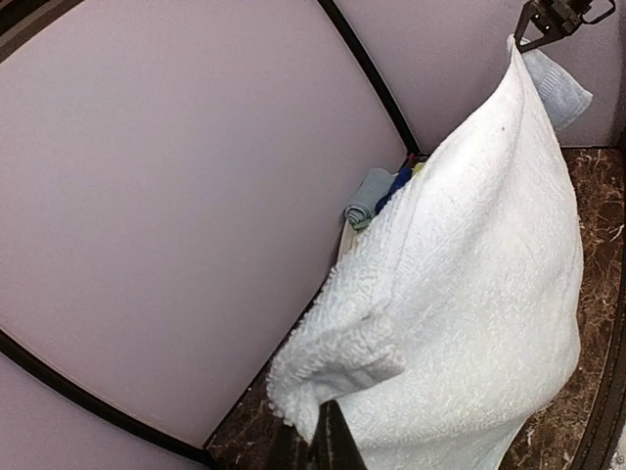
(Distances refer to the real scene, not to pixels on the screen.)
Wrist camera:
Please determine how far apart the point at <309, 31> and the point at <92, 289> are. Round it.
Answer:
34 inches
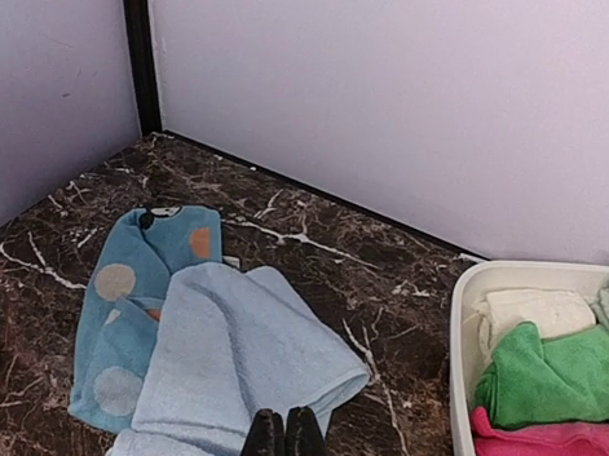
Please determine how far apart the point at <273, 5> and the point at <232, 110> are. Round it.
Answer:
7 inches
